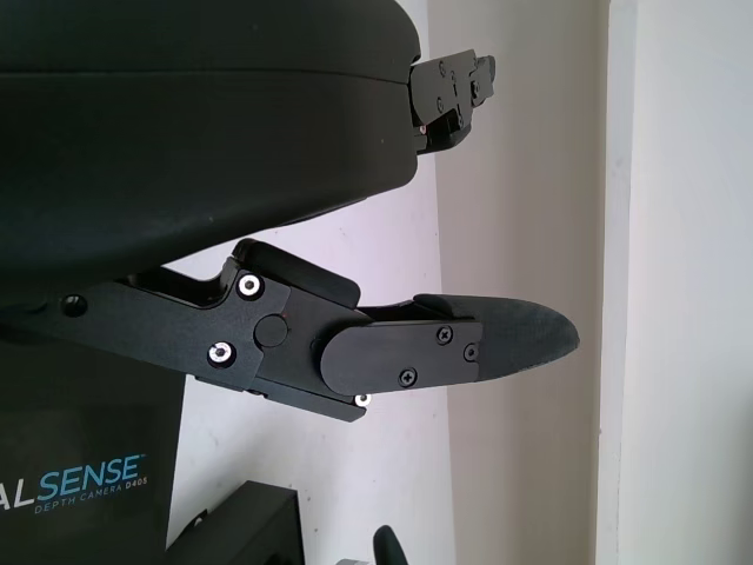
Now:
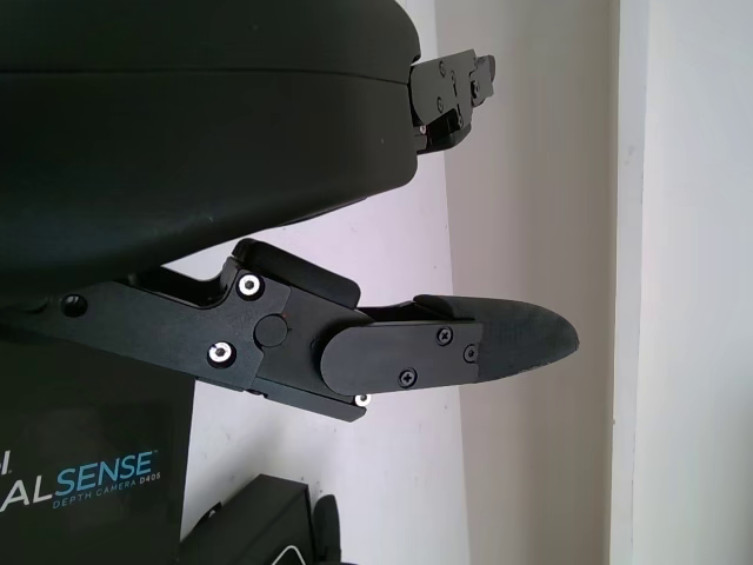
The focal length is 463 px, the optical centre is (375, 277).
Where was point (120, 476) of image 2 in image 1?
[106, 480]
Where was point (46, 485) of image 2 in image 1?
[28, 489]
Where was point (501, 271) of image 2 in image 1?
[491, 278]
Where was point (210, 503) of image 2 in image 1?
[196, 510]
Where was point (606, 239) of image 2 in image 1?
[595, 248]
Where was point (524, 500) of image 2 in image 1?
[512, 509]
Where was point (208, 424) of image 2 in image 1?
[196, 429]
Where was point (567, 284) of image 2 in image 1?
[556, 292]
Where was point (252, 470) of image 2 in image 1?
[239, 476]
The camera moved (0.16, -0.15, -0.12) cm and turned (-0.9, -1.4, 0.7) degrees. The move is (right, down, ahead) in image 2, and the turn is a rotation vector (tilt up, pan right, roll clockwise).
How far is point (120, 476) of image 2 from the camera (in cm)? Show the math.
Match in image 1: (106, 480)
Lens distortion: small
Without the rotation = (106, 480) rotated by (0.9, 1.4, -0.7) degrees = (125, 472)
Disparity in x = 125 - 120 = 5 px, too small to triangulate
Depth ≈ 12.0 cm
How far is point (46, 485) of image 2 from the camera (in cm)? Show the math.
Match in image 1: (28, 489)
Lens distortion: small
Without the rotation = (28, 489) rotated by (0.9, 1.4, -0.7) degrees = (50, 481)
Disparity in x = 50 - 46 = 4 px, too small to triangulate
Depth ≈ 10.4 cm
